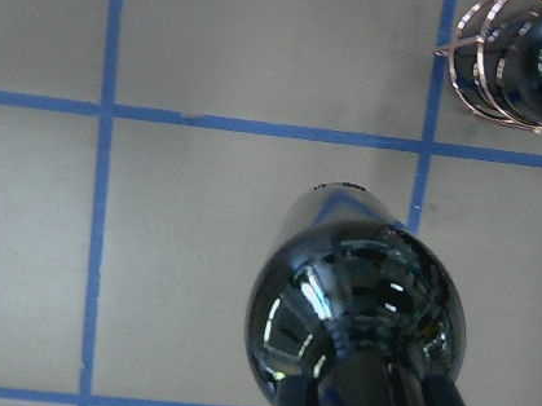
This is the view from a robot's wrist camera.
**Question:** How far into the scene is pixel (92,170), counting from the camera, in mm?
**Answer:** Approximately 470 mm.

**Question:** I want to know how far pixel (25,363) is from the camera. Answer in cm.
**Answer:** Maybe 50.5 cm.

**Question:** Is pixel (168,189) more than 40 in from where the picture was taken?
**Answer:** no

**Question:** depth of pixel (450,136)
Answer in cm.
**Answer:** That's 45.6 cm.

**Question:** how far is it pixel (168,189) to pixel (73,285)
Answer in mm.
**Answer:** About 109 mm, straight-line.

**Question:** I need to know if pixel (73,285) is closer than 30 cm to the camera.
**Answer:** no

